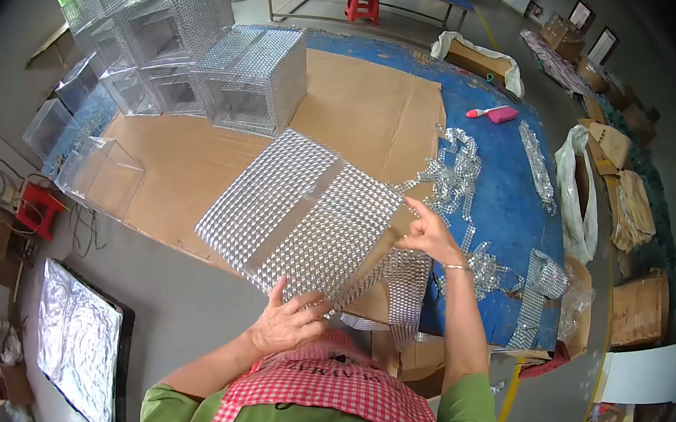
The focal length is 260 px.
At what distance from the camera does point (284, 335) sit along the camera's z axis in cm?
30.7

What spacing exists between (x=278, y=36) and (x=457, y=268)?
2.392 feet

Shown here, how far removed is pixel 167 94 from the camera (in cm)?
68.6

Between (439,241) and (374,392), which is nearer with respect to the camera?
(374,392)

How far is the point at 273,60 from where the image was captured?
549 mm

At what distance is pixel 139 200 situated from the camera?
63.1 cm

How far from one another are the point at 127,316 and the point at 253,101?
1.32 m

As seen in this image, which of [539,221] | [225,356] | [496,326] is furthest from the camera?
[539,221]

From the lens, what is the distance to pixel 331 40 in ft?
3.25

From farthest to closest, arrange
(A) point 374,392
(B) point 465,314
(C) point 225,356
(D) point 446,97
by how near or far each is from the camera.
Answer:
1. (D) point 446,97
2. (B) point 465,314
3. (C) point 225,356
4. (A) point 374,392

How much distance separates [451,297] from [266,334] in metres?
0.29

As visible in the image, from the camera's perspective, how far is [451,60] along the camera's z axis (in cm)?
123.5

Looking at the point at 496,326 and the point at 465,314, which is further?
the point at 496,326

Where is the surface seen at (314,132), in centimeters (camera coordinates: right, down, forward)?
(-7.3, -24.7, 77.5)

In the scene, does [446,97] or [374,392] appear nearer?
[374,392]

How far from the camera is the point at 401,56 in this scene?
991 millimetres

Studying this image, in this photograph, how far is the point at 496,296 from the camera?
0.61 m

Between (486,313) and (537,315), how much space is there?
23.2cm

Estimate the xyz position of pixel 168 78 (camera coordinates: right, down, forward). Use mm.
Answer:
(-549, -453, 622)

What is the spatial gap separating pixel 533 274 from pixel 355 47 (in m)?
1.14

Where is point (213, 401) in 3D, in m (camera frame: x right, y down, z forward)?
(-0.137, 0.211, 0.200)

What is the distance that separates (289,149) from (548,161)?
1.11m

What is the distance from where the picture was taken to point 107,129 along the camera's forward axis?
2.377ft
